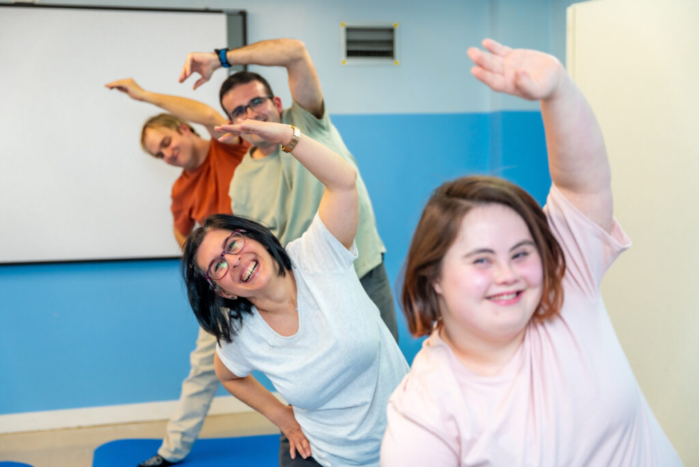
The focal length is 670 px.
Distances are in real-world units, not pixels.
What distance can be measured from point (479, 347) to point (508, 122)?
2.66m

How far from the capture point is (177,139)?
2.82m

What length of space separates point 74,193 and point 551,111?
9.48 ft

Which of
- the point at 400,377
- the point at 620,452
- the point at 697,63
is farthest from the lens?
the point at 697,63

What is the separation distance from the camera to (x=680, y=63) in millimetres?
2111

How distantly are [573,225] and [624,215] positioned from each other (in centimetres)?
136

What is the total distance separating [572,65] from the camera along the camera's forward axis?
2.42 metres

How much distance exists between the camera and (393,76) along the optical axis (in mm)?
3584

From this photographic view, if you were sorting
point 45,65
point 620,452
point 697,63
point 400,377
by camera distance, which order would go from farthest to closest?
point 45,65, point 697,63, point 400,377, point 620,452

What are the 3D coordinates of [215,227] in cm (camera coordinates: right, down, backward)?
(-34, -2, -171)

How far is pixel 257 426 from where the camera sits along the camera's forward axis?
3.51 metres

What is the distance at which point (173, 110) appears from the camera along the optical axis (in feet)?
9.18

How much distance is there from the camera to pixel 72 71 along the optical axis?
328 cm

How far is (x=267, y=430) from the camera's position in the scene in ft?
11.3

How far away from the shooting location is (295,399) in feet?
5.52

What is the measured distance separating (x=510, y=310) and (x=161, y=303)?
9.04 feet

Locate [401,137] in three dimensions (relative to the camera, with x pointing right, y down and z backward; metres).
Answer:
(0.28, -0.52, -3.62)

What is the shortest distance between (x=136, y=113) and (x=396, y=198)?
1.42m

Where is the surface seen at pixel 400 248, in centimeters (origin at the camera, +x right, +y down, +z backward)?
(28, 8, -369)

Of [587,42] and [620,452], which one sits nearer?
[620,452]

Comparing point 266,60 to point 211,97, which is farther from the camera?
point 211,97

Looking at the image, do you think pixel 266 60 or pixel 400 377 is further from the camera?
pixel 266 60

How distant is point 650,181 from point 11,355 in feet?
10.2
